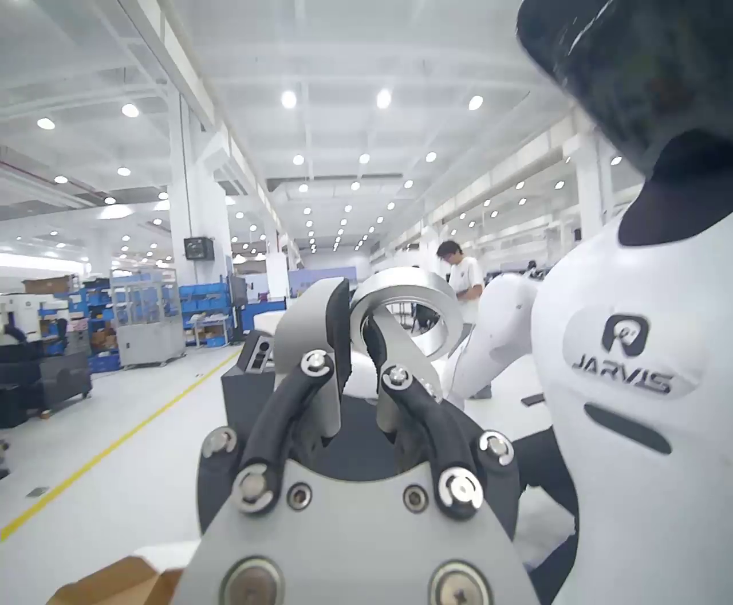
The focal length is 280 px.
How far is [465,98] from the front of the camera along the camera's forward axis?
504.9 centimetres

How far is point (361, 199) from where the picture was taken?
26.399 feet

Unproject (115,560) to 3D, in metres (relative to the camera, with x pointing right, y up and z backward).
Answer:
(-1.199, -1.262, -1.198)

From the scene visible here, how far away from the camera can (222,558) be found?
4.9cm

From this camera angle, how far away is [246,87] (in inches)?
186.53

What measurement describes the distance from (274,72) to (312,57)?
71.7cm

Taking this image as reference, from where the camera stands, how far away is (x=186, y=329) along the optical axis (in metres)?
6.372

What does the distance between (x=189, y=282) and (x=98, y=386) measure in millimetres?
2459

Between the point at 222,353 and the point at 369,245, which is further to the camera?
the point at 369,245

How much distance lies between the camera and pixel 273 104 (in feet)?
16.738

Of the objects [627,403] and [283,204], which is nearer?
[627,403]

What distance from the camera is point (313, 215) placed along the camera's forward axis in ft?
26.476

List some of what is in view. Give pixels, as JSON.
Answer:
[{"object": "metal ring", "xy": [401, 285]}]

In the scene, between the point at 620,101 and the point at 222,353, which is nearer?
the point at 620,101

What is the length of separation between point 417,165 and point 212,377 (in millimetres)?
6778

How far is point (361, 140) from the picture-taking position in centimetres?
618.6

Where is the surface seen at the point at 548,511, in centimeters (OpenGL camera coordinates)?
(96.9, -103.7, -130.0)

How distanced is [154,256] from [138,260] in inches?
17.07
